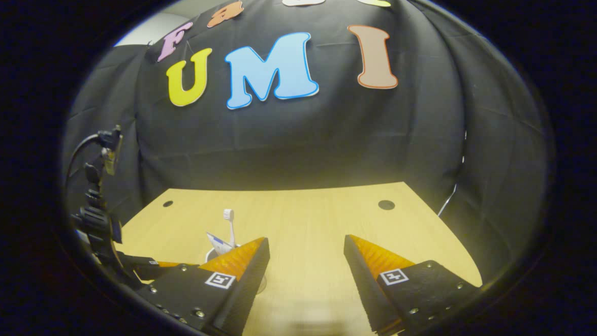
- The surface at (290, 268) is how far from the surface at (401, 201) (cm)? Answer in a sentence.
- The 3D distance between the surface at (401, 201) and the surface at (290, 268) comes to 40 cm.
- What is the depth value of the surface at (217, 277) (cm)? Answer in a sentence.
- The surface at (217, 277) lies at roughly 7 cm from the camera.
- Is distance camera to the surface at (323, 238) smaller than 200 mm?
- no
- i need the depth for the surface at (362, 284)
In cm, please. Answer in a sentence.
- The camera sees the surface at (362, 284) at a depth of 8 cm.
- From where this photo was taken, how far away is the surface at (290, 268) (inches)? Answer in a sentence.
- The surface at (290, 268) sits 11 in from the camera.
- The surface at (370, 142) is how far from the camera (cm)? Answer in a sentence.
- The distance from the camera to the surface at (370, 142) is 50 cm.
